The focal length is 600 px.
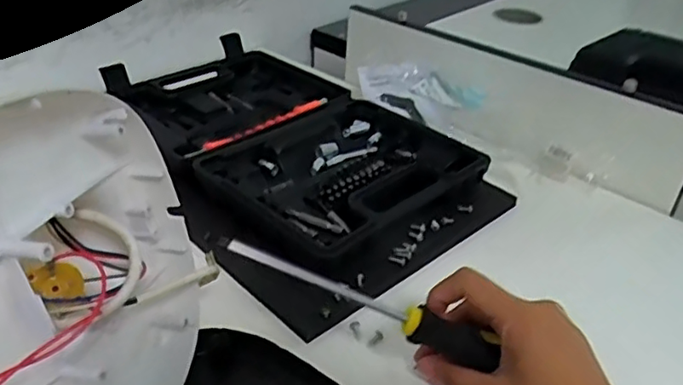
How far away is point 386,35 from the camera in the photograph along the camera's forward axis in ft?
2.148

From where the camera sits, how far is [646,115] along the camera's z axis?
1.698ft

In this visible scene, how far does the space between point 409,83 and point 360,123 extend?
0.075m

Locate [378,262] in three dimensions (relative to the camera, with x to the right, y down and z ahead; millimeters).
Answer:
(28, 52, 448)

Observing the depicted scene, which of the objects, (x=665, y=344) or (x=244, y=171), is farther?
(x=665, y=344)

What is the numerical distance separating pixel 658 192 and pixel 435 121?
22.9 cm

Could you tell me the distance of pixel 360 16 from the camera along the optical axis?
2.222 ft

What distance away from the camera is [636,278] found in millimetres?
598

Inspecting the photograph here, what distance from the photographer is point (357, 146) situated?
22.51 inches

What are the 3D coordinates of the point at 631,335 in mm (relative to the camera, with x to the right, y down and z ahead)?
(310, 153, 643)

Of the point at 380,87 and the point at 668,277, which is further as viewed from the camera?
the point at 380,87

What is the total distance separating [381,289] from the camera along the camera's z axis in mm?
444

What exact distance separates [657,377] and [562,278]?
0.145m

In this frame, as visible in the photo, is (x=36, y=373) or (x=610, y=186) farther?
(x=610, y=186)

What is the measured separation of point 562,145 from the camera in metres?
0.558

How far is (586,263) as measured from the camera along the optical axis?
630 mm

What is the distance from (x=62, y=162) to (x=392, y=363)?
0.752 ft

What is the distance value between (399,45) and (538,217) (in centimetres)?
23.6

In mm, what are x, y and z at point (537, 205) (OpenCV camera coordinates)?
(204, 14, 625)

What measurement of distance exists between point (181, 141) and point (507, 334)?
1.114 feet

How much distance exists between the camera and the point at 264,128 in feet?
1.884

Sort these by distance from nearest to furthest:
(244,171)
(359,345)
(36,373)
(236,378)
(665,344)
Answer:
(36,373)
(236,378)
(359,345)
(244,171)
(665,344)

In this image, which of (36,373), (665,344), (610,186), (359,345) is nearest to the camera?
(36,373)
